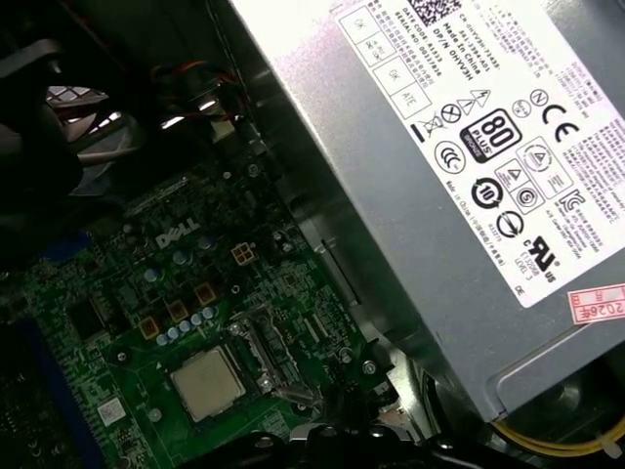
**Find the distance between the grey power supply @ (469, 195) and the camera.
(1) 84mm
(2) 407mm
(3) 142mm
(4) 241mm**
(1) 84mm

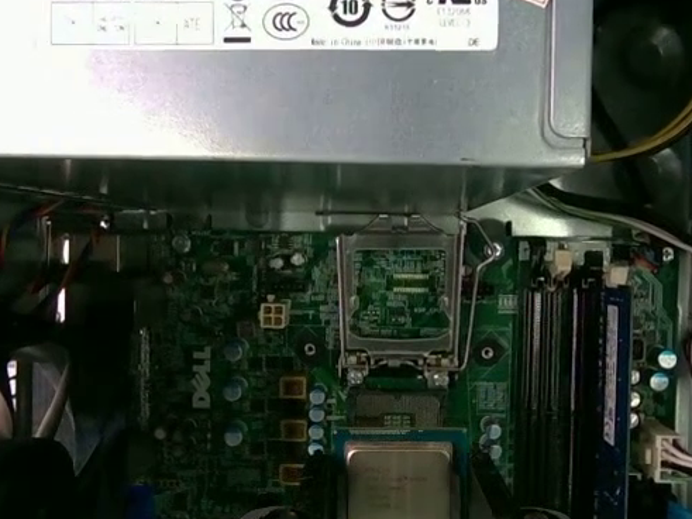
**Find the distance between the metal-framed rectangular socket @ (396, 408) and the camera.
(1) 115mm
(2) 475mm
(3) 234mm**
(3) 234mm

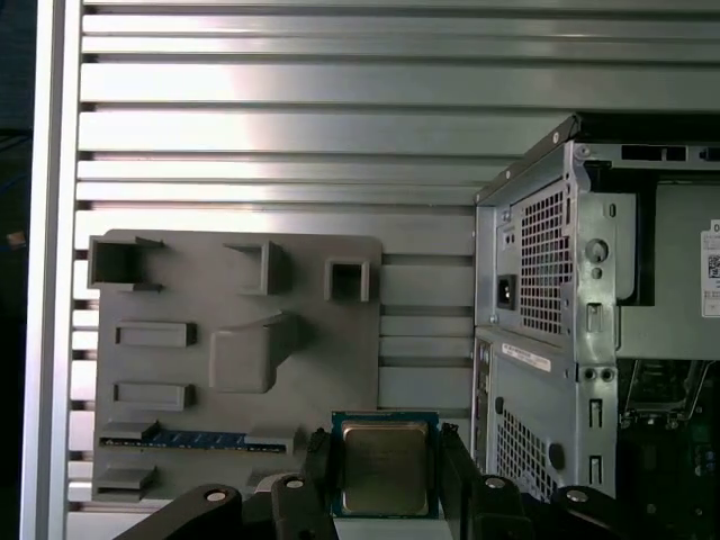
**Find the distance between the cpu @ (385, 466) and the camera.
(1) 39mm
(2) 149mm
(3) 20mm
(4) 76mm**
(2) 149mm

